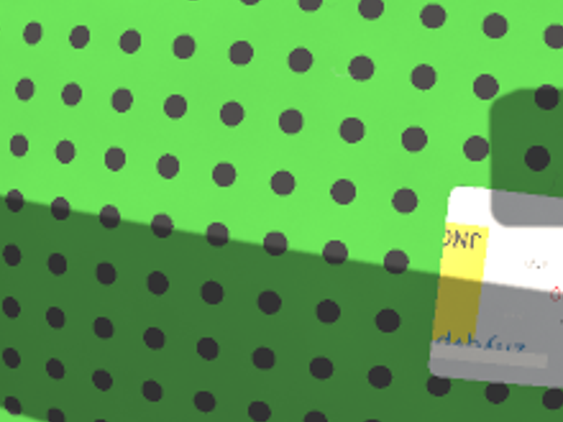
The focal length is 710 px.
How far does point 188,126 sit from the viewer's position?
0.651 ft

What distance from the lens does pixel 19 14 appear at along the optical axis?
0.20 m

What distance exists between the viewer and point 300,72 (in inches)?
7.50

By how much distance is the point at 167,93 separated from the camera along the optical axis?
19.8 centimetres

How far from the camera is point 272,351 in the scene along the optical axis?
0.659 ft

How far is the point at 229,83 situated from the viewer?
0.639ft

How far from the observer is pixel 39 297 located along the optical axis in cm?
21.4
